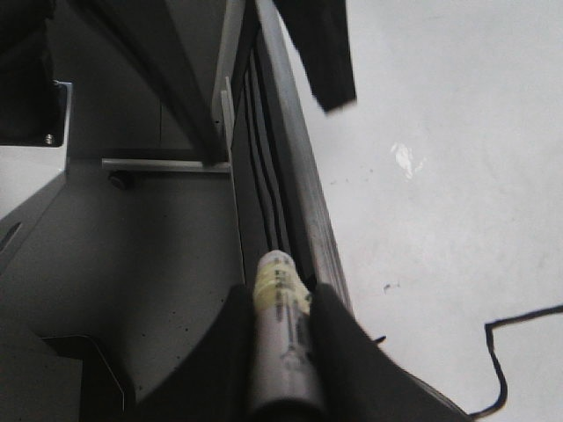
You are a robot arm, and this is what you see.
Tell me which of the spot at (x=148, y=182) and the spot at (x=311, y=229) is more distant from the lens. Answer in a sentence. As for the spot at (x=148, y=182) and the spot at (x=311, y=229), the farther away is the spot at (x=148, y=182).
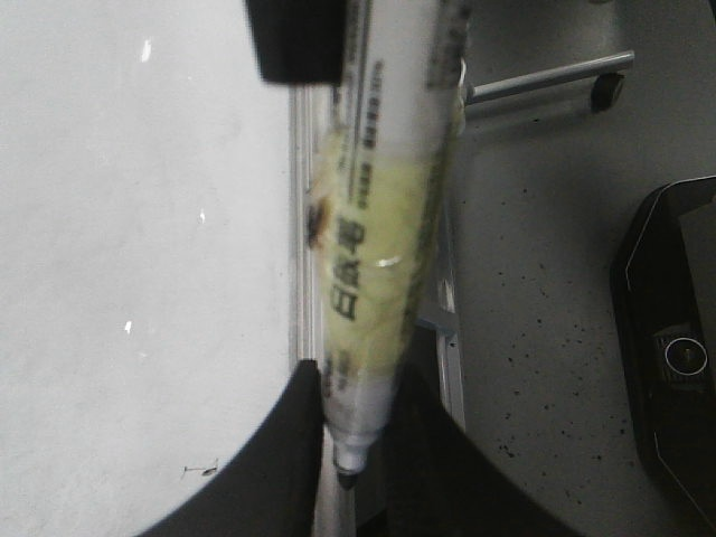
Tell me which of the spot at (x=122, y=251) and the spot at (x=557, y=208) is more distant from the lens. Answer in a sentence. As for the spot at (x=122, y=251) and the spot at (x=557, y=208), the farther away is the spot at (x=557, y=208).
